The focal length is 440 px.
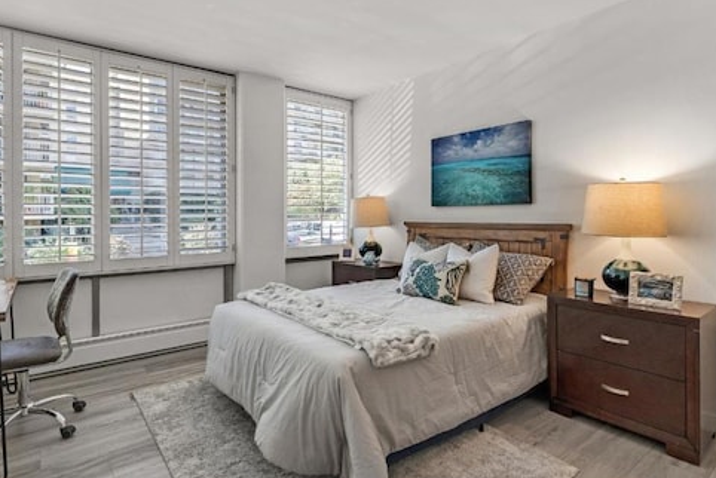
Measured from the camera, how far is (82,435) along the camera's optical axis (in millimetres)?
2466

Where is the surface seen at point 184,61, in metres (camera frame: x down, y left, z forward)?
(-1.57, 1.53, 3.75)

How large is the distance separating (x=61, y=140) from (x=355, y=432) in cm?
305

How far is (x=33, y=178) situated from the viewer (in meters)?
3.15

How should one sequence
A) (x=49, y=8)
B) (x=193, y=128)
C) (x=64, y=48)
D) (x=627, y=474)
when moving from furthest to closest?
(x=193, y=128), (x=64, y=48), (x=49, y=8), (x=627, y=474)

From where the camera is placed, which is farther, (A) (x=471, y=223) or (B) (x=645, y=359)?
(A) (x=471, y=223)

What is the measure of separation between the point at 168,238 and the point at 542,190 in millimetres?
3119

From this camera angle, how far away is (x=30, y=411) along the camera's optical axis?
8.35ft

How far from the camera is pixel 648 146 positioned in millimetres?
2763

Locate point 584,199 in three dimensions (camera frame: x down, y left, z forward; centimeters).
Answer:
(-28, -157, 308)

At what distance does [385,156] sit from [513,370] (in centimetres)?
269

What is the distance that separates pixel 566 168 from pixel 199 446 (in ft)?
9.68

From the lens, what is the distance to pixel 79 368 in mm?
3426

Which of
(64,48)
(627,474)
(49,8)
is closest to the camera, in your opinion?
(627,474)

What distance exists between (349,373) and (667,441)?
174 centimetres

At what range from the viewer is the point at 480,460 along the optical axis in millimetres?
2270

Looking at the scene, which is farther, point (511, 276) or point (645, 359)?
point (511, 276)

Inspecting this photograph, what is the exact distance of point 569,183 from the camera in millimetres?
3164

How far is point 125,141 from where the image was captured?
140 inches

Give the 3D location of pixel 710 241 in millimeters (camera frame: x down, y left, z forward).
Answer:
(7, -2006, 2560)

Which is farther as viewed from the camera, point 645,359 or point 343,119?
point 343,119

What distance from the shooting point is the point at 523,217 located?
3.45m

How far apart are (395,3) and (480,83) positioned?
4.00ft
